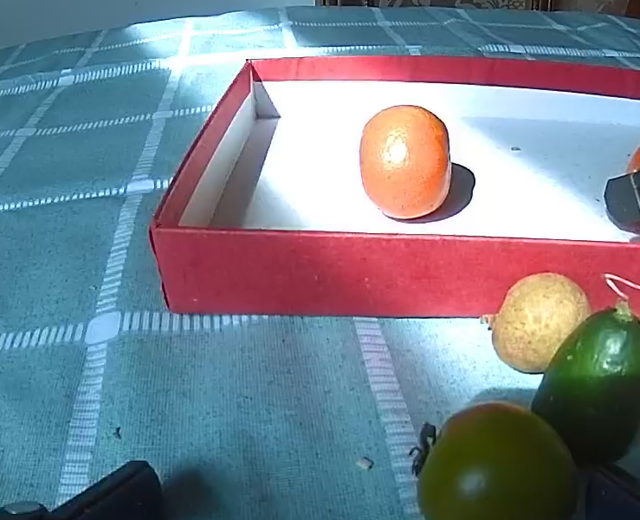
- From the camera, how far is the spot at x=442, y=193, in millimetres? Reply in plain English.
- From the viewpoint of this photo, the spot at x=442, y=193 is 244 mm away.
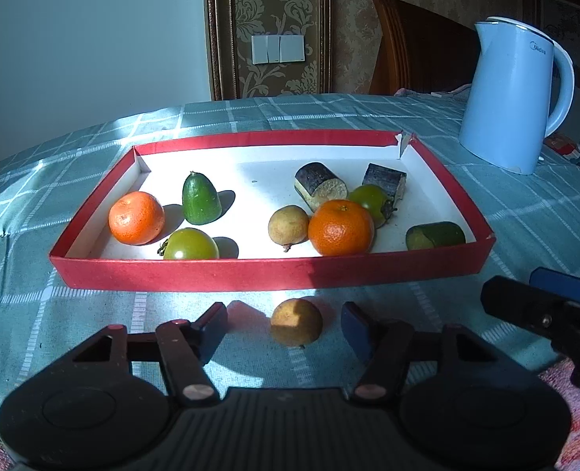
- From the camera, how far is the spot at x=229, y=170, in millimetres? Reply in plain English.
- From the viewpoint of this photo, the spot at x=229, y=170 is 298 mm away.
